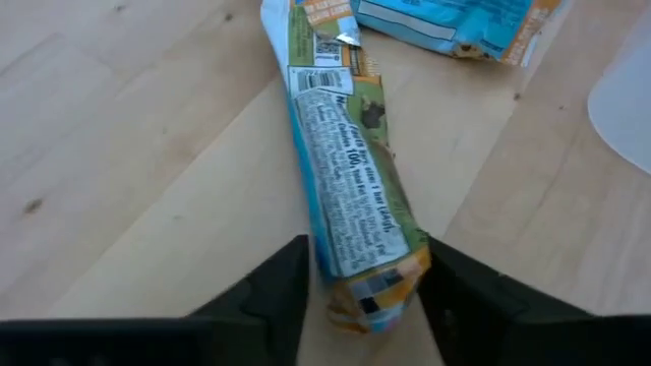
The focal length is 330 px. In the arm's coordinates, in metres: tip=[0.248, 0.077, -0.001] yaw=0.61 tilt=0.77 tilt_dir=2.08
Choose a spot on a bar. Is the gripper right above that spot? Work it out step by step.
Bar: at (345, 162)
Going straight down, the gripper lands at: (358, 243)
Error right in the image: about -0.006 m
Error up in the image: about 0.020 m
Image right, in the arm's axes = (cos(yaw), sin(yaw)) = (cos(0.61), sin(0.61)) = (0.820, 0.573)
Image up, in the arm's axes = (-sin(yaw), cos(yaw)) = (-0.573, 0.820)
Move = error right * image right + error up * image up = -0.006 * (0.820, 0.573) + 0.020 * (-0.573, 0.820) = (-0.016, 0.013) m
New position = tip + move = (0.248, 0.077) + (-0.016, 0.013) = (0.232, 0.090) m
Distance to move = sqrt((-0.016)^2 + 0.013^2) = 0.021 m
Lined up (within 0.02 m)? 0.021 >= 0.02, so no
